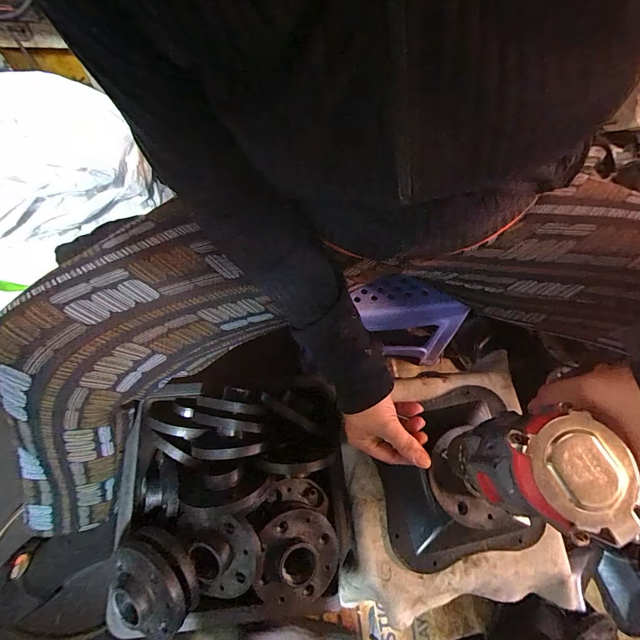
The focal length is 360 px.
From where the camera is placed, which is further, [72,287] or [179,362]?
[179,362]

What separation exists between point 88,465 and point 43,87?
890mm

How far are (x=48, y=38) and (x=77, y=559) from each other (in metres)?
1.038

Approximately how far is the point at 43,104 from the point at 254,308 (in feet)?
2.644

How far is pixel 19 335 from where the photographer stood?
0.972 ft

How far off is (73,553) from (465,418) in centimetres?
63.0

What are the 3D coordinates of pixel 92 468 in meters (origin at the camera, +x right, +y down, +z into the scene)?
(-0.264, 0.172, 0.412)

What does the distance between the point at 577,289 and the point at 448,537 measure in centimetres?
31.6

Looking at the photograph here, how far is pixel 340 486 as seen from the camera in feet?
1.444

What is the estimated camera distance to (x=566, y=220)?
397 mm

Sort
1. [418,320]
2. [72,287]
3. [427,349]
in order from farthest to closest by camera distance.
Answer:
[427,349] > [418,320] > [72,287]

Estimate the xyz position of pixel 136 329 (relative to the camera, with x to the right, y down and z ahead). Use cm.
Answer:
(-17.4, 0.9, 33.6)

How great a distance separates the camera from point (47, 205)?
606 mm

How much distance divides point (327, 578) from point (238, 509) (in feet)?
0.449

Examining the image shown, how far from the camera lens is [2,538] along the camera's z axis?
0.591 meters

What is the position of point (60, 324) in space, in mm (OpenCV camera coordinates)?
(-225, 4, 308)

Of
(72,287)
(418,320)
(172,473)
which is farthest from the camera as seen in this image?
(418,320)

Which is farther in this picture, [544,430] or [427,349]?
[427,349]

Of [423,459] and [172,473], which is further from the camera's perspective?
[172,473]

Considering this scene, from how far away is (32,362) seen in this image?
0.306 meters

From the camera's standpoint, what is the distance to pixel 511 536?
0.404 m

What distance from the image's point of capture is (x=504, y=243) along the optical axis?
414 mm

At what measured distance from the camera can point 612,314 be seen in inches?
15.38
